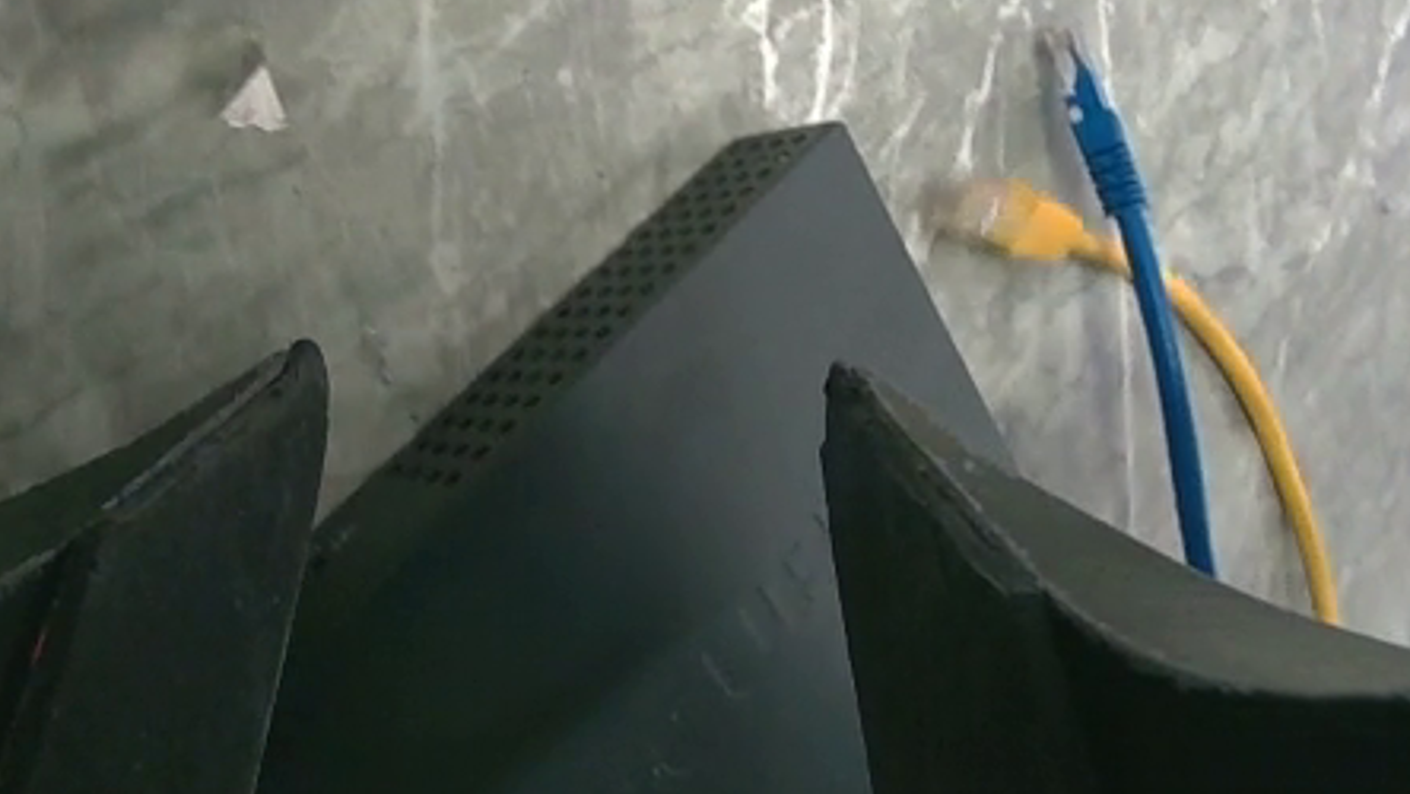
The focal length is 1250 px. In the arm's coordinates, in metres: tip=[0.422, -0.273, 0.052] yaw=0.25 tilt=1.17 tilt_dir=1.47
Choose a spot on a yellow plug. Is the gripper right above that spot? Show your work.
Yellow plug: at (995, 214)
Spot straight below the gripper: (508, 387)
Offset right in the picture ≈ 0.134 m
Offset up in the picture ≈ 0.042 m
Picture right, in the arm's axes = (cos(yaw), sin(yaw)) = (cos(0.25), sin(0.25)) = (0.969, 0.247)
Picture up, in the arm's axes = (-sin(yaw), cos(yaw)) = (-0.247, 0.969)
Move = offset right × picture right + offset up × picture up = 0.134 × (0.969, 0.247) + 0.042 × (-0.247, 0.969) = (0.119, 0.074) m
New position = tip + move = (0.422, -0.273) + (0.119, 0.074) = (0.541, -0.199) m
Distance to move = √(0.119² + 0.074²) = 0.140 m
Lined up (within 0.02 m)? 0.140 ≥ 0.02, so no
